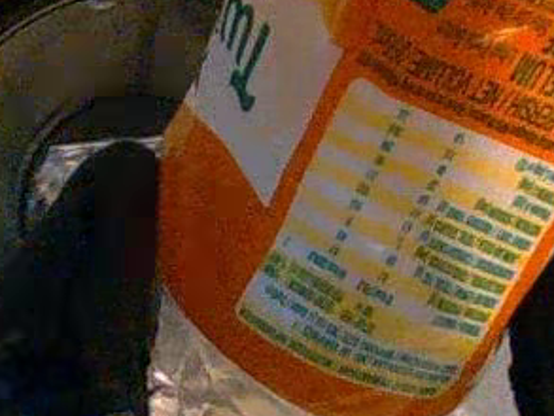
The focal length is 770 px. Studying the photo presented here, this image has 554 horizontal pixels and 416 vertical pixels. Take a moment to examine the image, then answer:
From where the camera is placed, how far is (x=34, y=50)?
1.698 feet

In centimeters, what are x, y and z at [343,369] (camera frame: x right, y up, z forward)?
(0.6, -1.5, 7.4)

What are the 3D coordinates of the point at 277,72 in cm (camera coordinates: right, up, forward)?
(0.0, 1.1, 6.4)

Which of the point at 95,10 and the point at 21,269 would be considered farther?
the point at 95,10

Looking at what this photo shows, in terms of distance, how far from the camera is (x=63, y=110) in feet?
2.009

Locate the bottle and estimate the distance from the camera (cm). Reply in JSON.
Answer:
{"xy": [428, 52], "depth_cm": 5.7}

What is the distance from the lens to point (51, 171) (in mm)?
621

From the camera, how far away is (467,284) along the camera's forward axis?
0.067 meters

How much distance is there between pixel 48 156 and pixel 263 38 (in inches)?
22.94

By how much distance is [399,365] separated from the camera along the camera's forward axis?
0.073 m

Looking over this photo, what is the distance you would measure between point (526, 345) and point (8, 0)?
65.8 centimetres

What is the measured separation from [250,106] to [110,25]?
20.56 inches

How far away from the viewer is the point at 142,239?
74mm

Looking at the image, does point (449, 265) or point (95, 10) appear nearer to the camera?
point (449, 265)

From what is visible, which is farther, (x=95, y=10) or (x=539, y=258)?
(x=95, y=10)

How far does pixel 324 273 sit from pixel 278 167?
0.010 meters

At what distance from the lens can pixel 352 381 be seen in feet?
0.244

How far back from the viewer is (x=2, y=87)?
517 mm
